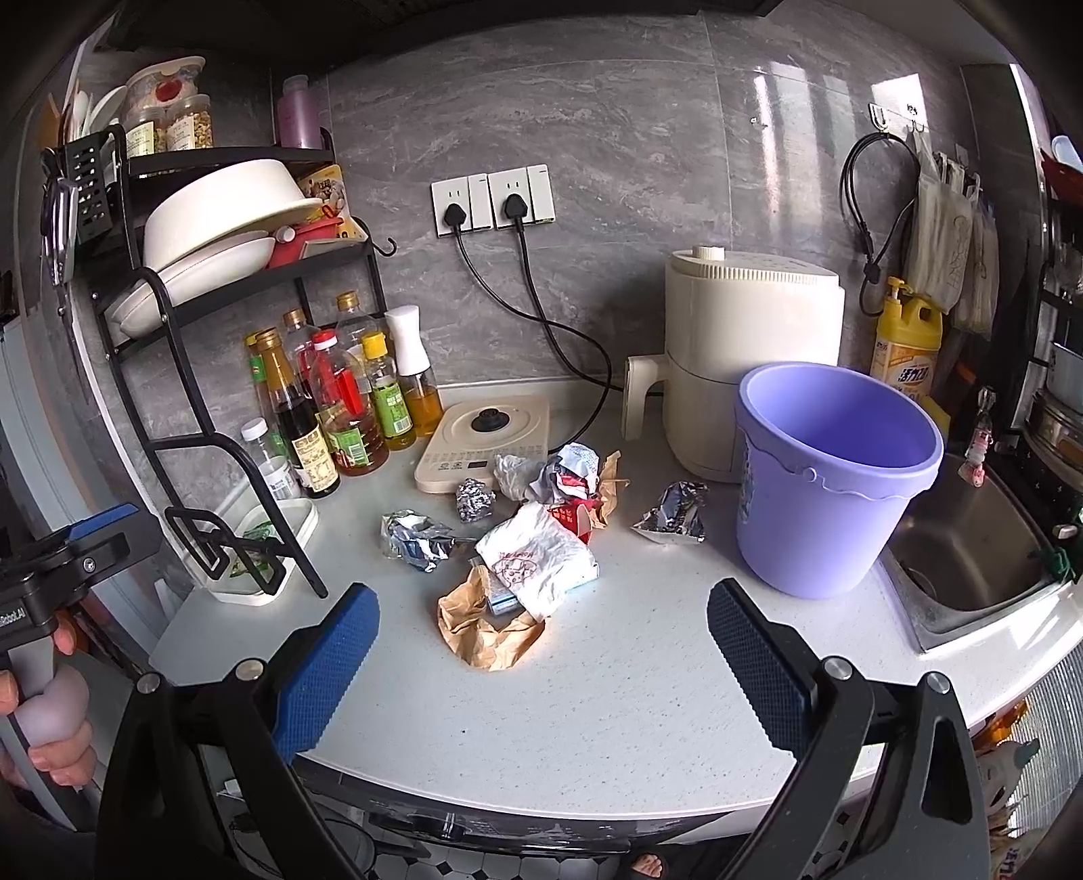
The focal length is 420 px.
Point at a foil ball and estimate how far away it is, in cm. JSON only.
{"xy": [474, 498], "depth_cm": 45.3}
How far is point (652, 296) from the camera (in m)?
0.57
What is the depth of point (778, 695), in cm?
6.4
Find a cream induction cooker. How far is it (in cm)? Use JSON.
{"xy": [484, 441], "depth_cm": 56.9}
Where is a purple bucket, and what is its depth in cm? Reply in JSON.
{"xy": [830, 474], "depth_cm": 22.5}
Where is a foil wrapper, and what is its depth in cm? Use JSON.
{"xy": [413, 539], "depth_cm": 41.1}
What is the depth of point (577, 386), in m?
0.66
